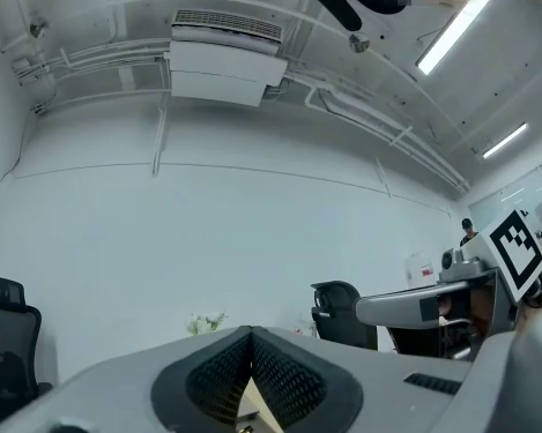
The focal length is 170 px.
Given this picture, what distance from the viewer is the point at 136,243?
934mm

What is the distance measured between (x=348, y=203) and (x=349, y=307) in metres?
1.219

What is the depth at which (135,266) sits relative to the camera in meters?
0.871

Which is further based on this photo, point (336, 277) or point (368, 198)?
point (368, 198)

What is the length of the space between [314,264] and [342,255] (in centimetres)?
30.6

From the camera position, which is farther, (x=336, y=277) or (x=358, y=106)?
(x=358, y=106)

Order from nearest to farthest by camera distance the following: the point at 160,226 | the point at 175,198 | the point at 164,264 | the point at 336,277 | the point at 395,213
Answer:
the point at 164,264
the point at 160,226
the point at 175,198
the point at 336,277
the point at 395,213

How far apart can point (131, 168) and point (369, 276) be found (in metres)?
2.234

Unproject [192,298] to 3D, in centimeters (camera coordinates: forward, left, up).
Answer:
(91.6, 47.2, -49.5)

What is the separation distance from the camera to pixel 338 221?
1.581m

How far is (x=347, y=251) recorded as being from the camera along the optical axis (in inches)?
57.85

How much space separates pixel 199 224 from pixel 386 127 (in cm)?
244.2

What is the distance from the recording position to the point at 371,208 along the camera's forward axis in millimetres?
1848

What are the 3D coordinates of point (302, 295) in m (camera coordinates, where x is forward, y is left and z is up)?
(1.159, -0.231, -0.550)

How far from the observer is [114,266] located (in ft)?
2.683

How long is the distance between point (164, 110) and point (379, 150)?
2.962 metres

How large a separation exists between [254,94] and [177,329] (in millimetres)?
2037

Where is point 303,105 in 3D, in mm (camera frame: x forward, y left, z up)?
(2220, -459, 1502)

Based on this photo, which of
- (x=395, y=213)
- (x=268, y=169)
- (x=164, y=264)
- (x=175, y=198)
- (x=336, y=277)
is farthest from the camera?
(x=395, y=213)

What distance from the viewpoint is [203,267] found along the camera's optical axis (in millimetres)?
1025

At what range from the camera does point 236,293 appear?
3.339 feet

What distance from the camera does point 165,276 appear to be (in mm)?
915
